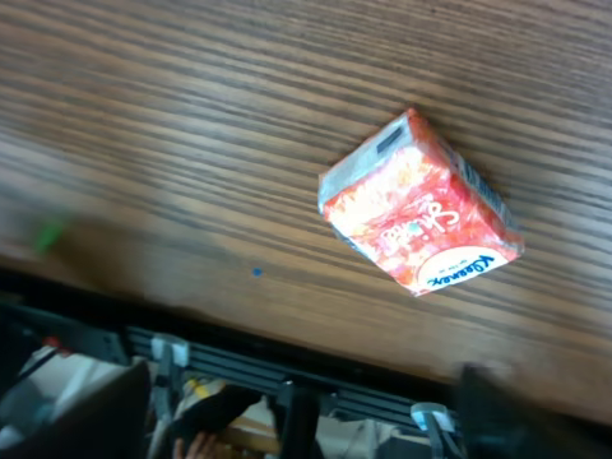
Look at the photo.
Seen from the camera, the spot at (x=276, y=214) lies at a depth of 22 cm.
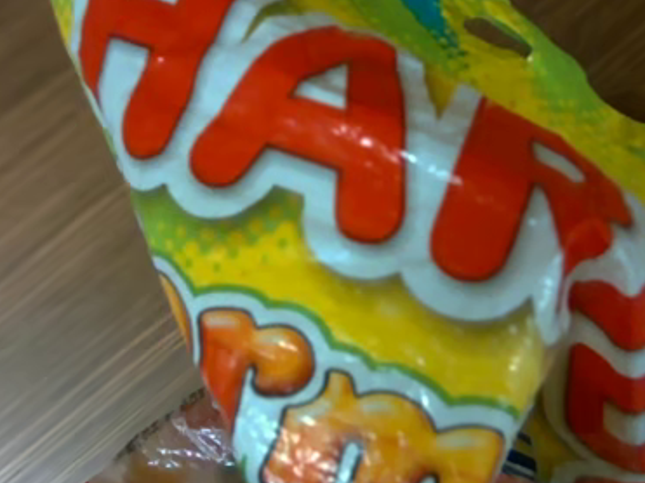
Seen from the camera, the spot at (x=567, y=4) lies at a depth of 21 cm.
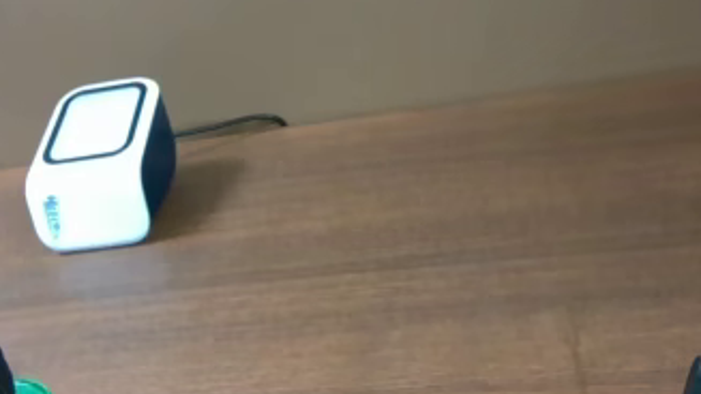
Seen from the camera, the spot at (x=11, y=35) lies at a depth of 60 cm.
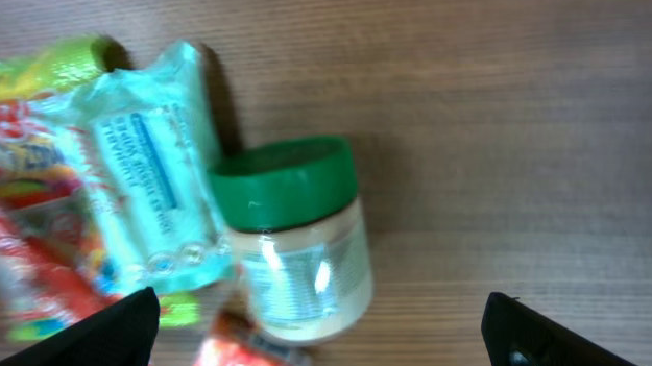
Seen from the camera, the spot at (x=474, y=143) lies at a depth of 18 cm.
